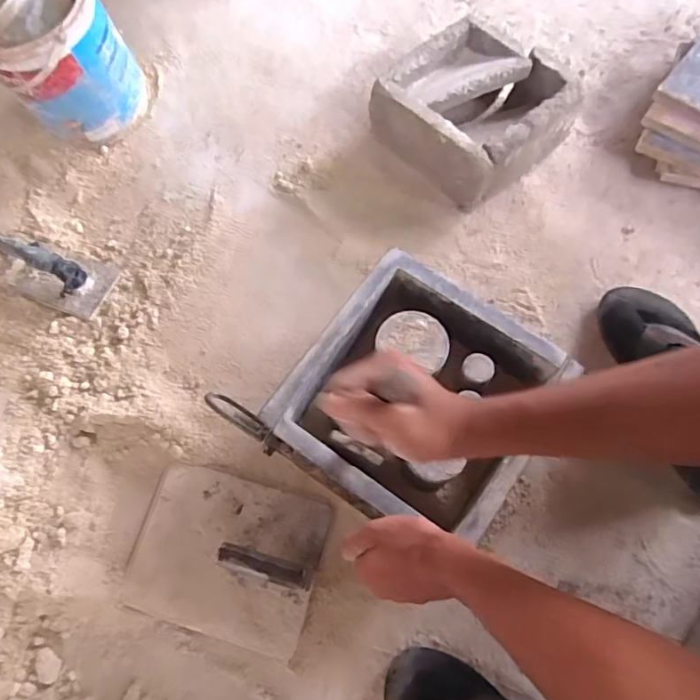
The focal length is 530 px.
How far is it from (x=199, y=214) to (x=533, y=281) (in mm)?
470

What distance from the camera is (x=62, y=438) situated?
0.614 metres

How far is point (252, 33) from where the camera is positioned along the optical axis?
2.823 feet

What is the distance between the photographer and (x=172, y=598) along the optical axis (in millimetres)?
567

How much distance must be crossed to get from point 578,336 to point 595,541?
0.820 ft

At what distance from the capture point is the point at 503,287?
2.338ft

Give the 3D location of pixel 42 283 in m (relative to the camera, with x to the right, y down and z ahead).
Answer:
(-0.418, -0.090, 0.711)

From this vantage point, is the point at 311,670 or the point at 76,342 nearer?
the point at 311,670

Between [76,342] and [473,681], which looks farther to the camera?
[76,342]

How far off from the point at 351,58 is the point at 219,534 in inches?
29.11

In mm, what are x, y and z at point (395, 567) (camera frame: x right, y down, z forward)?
(39, 191, 458)

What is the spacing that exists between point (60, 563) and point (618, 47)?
42.22 inches

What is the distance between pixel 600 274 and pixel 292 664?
61.2cm

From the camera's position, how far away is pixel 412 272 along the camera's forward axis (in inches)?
22.72

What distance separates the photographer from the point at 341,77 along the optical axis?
2.790 feet

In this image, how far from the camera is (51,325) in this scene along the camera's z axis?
2.257 feet

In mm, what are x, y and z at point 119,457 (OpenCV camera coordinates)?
(-275, 129, 620)

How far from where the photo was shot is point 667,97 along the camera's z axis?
724 mm

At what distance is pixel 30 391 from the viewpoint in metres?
0.641

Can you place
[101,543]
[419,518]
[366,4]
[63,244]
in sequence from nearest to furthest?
[419,518] < [101,543] < [63,244] < [366,4]

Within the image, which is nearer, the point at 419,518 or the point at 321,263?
the point at 419,518

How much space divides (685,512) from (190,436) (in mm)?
579

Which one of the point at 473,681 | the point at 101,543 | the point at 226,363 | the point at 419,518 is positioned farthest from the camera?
the point at 226,363
